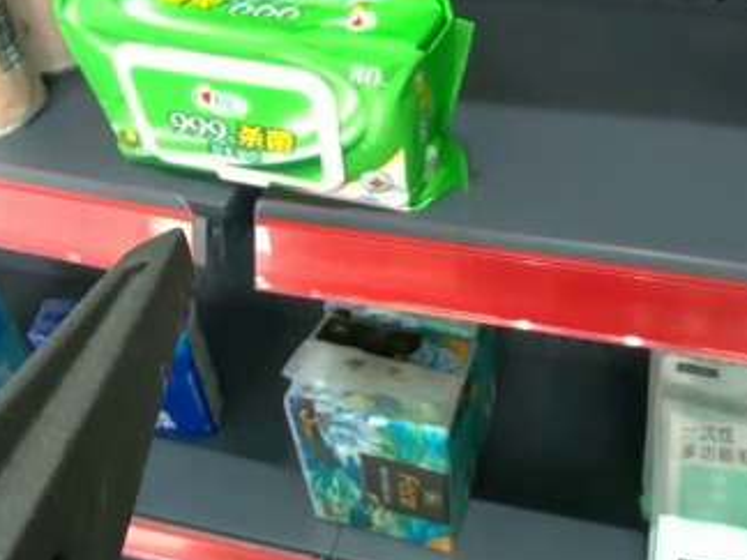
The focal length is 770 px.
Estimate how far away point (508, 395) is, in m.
0.816
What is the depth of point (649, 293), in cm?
36.8
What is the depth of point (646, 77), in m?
0.511
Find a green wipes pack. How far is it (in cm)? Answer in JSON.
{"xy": [270, 65], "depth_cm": 34.6}
